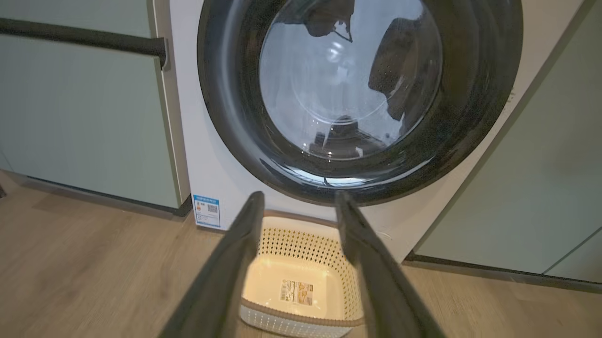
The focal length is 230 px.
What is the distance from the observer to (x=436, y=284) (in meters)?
0.652

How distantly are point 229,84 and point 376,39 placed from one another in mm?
245

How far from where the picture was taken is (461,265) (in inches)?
25.65

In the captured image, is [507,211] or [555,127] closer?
[555,127]

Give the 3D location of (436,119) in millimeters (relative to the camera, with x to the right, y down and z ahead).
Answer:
(228, -75, 380)

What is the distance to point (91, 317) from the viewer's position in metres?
0.470

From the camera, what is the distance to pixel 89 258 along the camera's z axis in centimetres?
57.2

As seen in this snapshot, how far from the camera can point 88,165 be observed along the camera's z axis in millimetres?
566

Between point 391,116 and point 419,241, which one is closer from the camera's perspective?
point 391,116

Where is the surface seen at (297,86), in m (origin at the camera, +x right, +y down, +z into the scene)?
(-0.004, -0.137, 0.406)

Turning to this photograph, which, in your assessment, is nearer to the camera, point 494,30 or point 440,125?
point 494,30

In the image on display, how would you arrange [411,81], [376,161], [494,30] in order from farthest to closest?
[376,161]
[411,81]
[494,30]

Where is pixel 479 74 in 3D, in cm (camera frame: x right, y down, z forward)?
(26.3, -13.1, 32.7)

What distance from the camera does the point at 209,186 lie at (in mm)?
562

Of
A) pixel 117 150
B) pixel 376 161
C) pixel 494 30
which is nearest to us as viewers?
pixel 494 30

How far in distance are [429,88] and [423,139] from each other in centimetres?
8.7

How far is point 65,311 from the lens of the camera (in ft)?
1.539

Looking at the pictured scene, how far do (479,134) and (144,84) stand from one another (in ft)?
1.943

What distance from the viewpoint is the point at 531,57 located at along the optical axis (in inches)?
12.81

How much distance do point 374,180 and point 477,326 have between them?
512 mm

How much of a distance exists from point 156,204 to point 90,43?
40.2 centimetres

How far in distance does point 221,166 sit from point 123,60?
0.867 feet

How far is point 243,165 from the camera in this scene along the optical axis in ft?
1.533
